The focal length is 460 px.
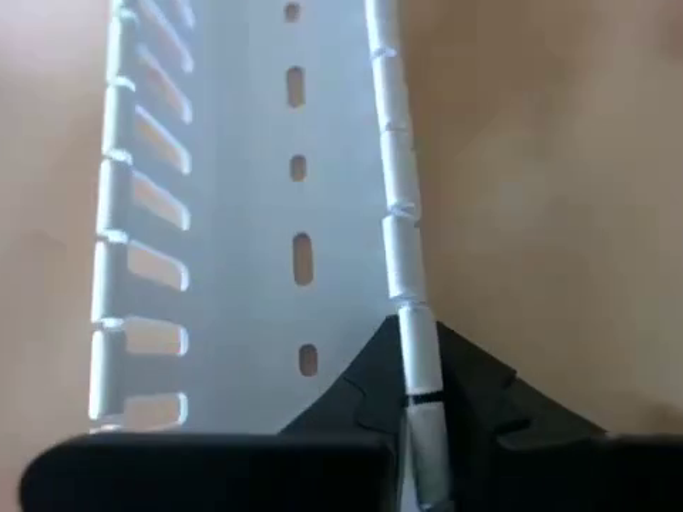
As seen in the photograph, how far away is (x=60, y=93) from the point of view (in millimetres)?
141

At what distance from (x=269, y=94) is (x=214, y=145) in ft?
0.071

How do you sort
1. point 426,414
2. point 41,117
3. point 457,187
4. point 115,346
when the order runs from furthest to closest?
1. point 41,117
2. point 457,187
3. point 115,346
4. point 426,414

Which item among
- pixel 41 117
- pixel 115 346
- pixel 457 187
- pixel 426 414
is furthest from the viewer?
pixel 41 117

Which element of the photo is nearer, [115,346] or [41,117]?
[115,346]

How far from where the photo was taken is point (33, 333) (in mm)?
123

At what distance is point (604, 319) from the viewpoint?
107mm

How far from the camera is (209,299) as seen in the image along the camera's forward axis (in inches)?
4.85

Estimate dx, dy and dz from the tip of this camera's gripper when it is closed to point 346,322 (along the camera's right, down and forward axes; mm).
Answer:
(-15, -3, 10)

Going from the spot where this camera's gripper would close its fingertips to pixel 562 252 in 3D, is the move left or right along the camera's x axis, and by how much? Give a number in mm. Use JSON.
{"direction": "right", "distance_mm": 39}

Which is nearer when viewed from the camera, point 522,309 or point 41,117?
point 522,309

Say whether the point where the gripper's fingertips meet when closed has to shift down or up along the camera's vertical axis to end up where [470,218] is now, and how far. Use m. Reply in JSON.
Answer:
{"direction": "up", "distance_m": 0.030}

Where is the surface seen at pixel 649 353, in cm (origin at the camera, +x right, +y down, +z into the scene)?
(7.3, 2.3, 10.4)

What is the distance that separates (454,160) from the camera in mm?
121

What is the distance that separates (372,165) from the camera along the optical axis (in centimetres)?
12.6

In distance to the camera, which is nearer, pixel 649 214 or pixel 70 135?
pixel 649 214

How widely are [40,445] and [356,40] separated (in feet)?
0.447

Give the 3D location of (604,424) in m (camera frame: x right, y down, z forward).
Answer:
(0.060, 0.039, 0.102)

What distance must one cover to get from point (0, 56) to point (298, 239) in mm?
111

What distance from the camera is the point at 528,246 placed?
11.3 centimetres

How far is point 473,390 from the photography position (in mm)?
68

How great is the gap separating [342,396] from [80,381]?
3.33 inches

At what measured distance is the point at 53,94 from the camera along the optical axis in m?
0.141

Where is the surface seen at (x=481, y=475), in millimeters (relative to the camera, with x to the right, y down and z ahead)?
(19, 30, 60)

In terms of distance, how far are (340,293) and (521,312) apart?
0.149ft

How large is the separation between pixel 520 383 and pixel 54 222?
12.6 centimetres

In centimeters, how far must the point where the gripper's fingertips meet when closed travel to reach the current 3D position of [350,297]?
2.0
